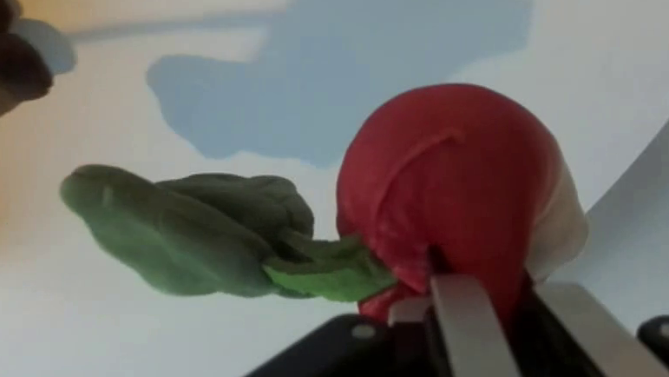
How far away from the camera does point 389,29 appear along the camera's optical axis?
1.249 ft

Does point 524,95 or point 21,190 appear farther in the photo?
point 524,95

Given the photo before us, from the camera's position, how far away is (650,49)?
1.551 feet

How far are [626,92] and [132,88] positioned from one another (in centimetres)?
37.2

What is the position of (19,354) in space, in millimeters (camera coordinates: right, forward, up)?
(-220, 452, -116)

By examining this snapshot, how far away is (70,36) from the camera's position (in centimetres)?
31.9

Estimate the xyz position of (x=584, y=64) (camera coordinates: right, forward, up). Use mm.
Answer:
(183, 460, 90)

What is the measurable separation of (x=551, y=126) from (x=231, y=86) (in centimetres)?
26.0

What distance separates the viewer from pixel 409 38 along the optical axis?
39.1cm

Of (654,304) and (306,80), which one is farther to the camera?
(654,304)

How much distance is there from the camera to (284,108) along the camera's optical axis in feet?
1.289

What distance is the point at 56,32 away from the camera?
31.6 centimetres

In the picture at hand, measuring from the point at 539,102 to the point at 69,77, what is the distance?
0.319 m

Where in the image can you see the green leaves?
[173, 232]

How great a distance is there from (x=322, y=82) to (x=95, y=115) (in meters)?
0.130

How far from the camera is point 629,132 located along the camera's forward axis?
53.2 centimetres

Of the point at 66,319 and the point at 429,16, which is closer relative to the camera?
the point at 429,16

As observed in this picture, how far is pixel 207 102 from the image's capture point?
0.371m
